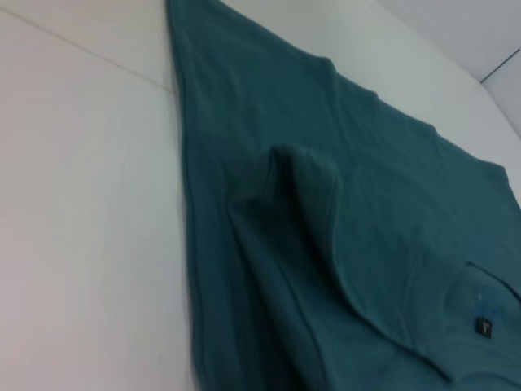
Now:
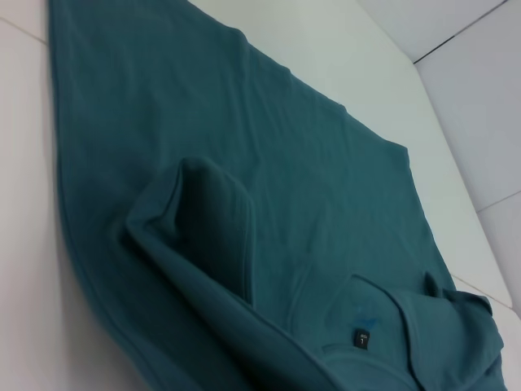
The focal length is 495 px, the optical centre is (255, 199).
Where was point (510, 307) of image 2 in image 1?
out of view
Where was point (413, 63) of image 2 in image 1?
[480, 83]
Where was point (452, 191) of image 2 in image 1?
out of view
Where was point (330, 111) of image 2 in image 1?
[419, 129]
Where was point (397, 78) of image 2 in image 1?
[470, 98]
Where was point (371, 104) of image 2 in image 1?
[453, 122]
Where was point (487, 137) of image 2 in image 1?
out of view
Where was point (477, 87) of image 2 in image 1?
out of view
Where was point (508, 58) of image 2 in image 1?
out of view
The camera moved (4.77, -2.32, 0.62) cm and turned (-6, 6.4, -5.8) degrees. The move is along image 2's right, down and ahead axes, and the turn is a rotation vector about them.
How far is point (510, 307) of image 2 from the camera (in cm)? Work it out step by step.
Same point in image 1: out of view, so can't triangulate
Estimated depth ~ 79.6 cm
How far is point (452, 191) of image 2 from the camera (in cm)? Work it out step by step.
Same point in image 1: out of view, so can't triangulate
Estimated depth ~ 85.4 cm
